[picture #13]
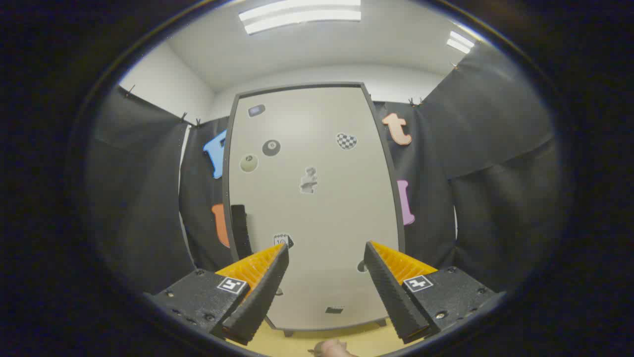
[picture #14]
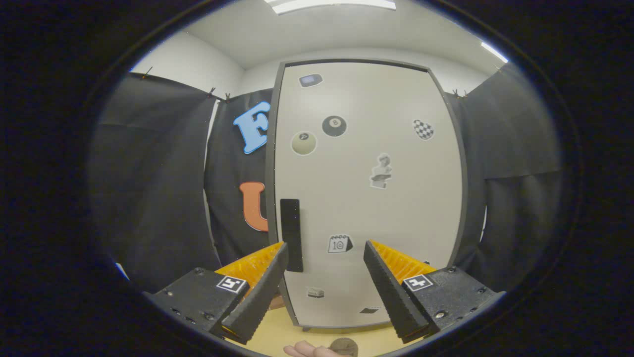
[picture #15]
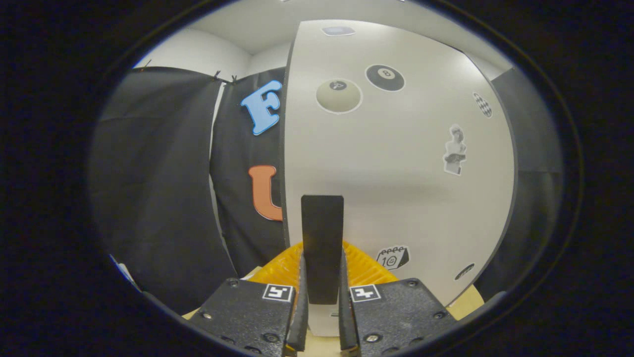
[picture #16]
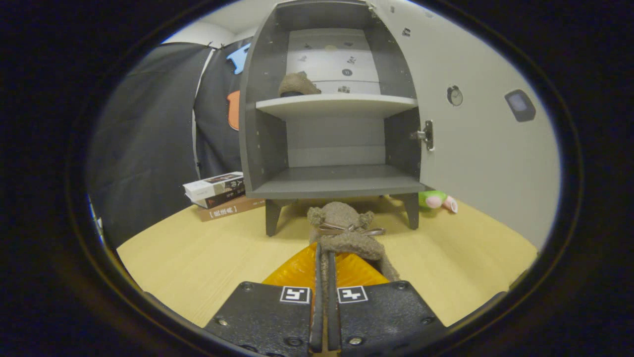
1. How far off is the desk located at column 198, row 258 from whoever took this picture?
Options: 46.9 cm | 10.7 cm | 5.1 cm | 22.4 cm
22.4 cm
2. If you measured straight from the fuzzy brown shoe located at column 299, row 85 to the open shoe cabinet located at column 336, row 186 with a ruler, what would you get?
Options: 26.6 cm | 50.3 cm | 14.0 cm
26.6 cm
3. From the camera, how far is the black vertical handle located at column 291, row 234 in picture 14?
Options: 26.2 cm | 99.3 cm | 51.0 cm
26.2 cm
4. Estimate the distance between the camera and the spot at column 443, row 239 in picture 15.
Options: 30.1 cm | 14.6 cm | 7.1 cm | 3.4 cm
14.6 cm
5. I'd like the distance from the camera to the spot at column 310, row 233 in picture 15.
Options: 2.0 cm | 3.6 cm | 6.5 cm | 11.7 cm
11.7 cm
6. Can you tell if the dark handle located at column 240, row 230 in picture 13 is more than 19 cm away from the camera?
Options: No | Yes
Yes
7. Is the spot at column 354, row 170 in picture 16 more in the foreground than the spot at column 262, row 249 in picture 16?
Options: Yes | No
No
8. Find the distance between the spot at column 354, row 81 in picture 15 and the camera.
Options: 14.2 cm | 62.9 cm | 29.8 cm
14.2 cm
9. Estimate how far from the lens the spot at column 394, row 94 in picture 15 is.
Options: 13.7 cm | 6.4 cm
13.7 cm
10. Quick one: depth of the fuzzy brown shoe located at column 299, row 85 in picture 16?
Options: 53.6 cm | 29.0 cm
29.0 cm
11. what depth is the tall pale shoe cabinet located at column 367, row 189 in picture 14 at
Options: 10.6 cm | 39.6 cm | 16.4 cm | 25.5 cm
25.5 cm
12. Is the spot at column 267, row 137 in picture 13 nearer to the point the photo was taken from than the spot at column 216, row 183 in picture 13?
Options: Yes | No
Yes
